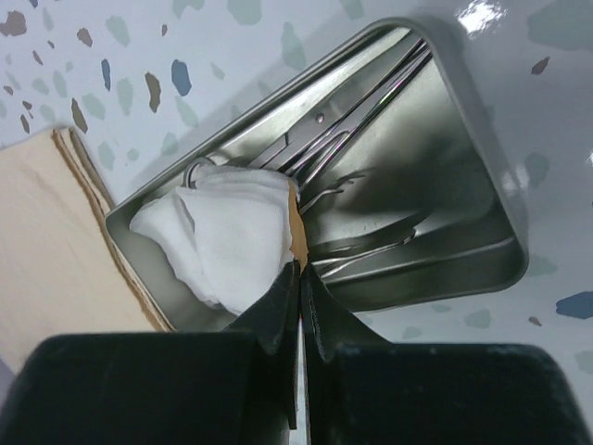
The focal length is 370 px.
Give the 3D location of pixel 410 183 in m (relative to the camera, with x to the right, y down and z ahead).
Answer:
(0.041, -0.017, 0.139)

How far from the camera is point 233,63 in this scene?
15.2 cm

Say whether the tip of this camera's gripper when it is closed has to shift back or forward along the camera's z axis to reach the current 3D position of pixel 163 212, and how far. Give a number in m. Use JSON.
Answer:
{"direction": "forward", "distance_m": 0.054}

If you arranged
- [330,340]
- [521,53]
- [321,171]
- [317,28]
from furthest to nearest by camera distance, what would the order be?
[321,171] → [317,28] → [521,53] → [330,340]

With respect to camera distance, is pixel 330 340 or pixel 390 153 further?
pixel 390 153

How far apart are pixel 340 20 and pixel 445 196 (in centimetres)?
7.2

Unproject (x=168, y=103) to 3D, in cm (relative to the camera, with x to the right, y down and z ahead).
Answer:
(-6.7, -6.2, 18.0)

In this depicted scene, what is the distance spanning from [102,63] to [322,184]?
136mm

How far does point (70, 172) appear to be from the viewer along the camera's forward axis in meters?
0.235

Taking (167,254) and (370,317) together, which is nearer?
(370,317)

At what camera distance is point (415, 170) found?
13.6 cm

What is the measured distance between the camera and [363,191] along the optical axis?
0.150 meters

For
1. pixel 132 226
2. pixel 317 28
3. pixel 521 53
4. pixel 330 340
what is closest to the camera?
pixel 330 340

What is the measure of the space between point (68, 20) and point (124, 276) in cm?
15.9

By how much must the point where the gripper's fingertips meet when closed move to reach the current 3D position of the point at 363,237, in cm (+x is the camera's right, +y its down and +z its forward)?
(2.8, -1.4, 1.1)

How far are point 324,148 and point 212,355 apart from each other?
4.79 inches

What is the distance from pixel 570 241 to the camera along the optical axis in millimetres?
123

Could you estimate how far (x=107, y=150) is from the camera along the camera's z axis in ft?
0.726

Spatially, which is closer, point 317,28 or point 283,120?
point 317,28

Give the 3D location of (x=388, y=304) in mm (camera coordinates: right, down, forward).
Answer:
(33, 30, 142)

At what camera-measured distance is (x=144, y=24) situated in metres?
0.164

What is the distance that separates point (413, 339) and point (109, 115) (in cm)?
20.4

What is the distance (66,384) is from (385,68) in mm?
124

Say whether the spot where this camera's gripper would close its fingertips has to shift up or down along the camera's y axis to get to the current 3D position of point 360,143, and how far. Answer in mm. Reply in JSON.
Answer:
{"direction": "up", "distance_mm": 51}

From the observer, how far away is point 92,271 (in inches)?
11.89

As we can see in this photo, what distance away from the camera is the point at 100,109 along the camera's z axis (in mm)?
207

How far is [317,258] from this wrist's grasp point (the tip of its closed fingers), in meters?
0.030
